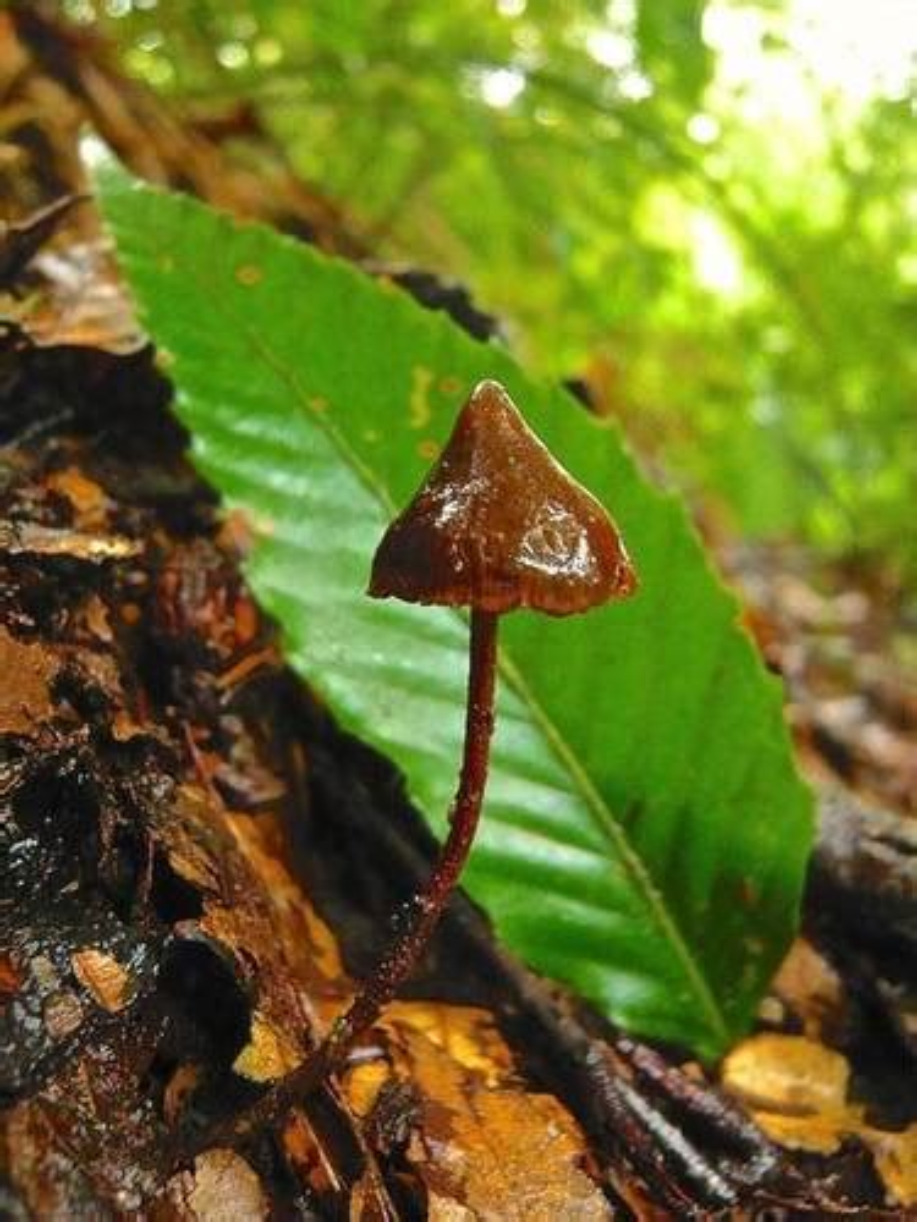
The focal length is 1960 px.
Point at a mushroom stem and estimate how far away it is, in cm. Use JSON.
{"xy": [416, 912], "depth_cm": 14.5}
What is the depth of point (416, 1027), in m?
0.16
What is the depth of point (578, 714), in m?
0.17
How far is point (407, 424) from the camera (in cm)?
17.9
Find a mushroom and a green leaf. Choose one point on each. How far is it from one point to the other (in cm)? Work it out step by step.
Mushroom: pixel (492, 573), depth ≈ 13.8 cm
Green leaf: pixel (583, 700), depth ≈ 17.3 cm
Offset across the image ≈ 1.4 cm
Depth offset = 17.3 − 13.8 = 3.5 cm
Total distance = √(offset across the image² + depth offset²) = √(1.4² + 3.5²) = 3.8 cm
